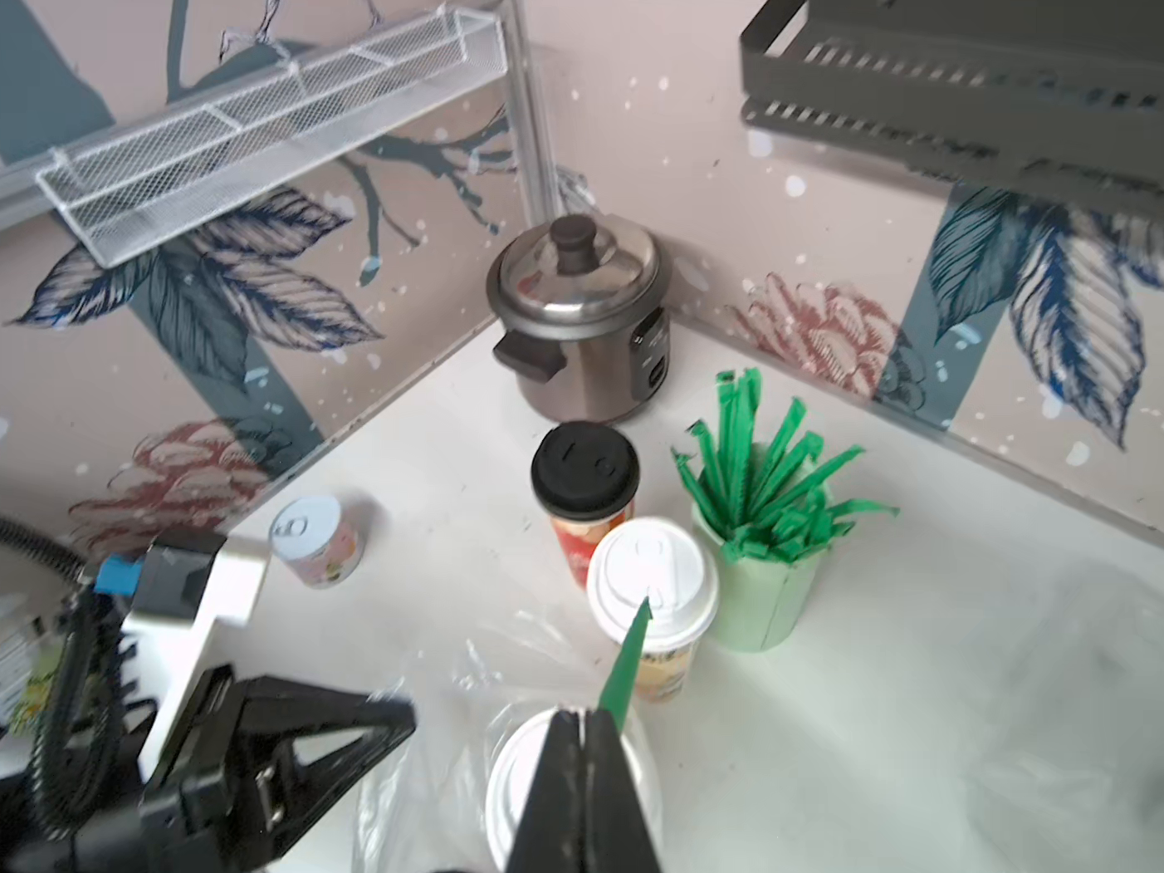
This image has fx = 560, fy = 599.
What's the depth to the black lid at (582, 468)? 43.7 centimetres
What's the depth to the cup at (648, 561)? 38.3 centimetres
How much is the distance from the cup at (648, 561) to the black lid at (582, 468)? 8.9 centimetres
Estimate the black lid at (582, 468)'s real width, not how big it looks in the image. 8.4 centimetres
